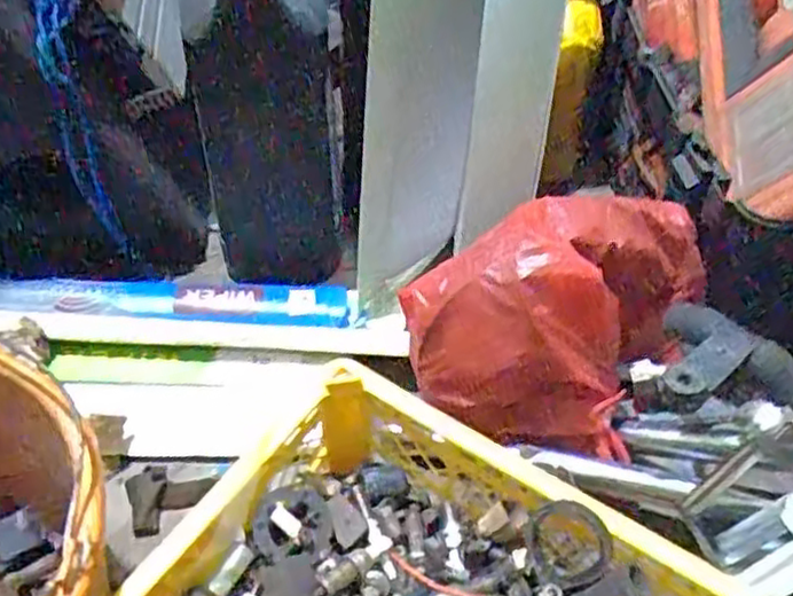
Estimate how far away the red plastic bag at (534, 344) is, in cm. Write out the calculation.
Opposite edges: (398, 295), (703, 295)
Actual size: about 22.8 cm
Apparent size = 703 - 398 = 305 px
Focal length: about 820 px
Depth = focal length * actual size / apparent size = 820 * 22.8 / 305 = 61.3 cm
